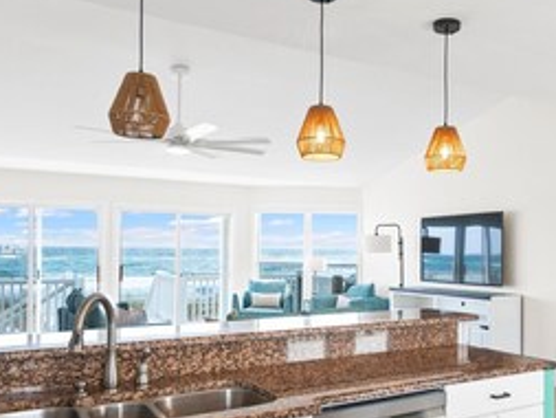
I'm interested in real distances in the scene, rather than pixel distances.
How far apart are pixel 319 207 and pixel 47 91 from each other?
181 inches

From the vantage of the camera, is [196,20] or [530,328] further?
[530,328]

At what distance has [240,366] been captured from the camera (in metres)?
2.31

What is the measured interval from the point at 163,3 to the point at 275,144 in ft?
13.4

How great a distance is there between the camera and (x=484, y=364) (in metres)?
2.46

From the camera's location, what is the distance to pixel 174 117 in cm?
558

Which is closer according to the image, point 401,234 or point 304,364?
point 304,364

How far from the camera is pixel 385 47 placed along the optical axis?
9.53 ft

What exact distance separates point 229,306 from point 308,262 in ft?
4.45

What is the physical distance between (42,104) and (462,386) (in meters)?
4.36

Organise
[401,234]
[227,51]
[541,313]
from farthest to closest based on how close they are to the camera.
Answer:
[401,234] → [541,313] → [227,51]

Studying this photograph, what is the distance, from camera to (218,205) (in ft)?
28.5

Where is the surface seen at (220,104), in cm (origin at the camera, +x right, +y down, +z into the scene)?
(-47, -92, 547)

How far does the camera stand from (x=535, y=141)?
563cm

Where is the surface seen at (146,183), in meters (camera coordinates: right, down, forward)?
(-1.74, -0.30, 8.30)

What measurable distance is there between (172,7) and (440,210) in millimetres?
5116

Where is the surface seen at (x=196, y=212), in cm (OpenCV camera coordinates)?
(-111, 9, 862)

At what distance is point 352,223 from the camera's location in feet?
29.2

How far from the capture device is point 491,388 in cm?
225

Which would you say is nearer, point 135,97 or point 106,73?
point 135,97

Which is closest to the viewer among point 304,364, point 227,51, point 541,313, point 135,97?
point 135,97

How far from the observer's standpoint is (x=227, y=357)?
2.30m

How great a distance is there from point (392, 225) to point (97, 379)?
616cm
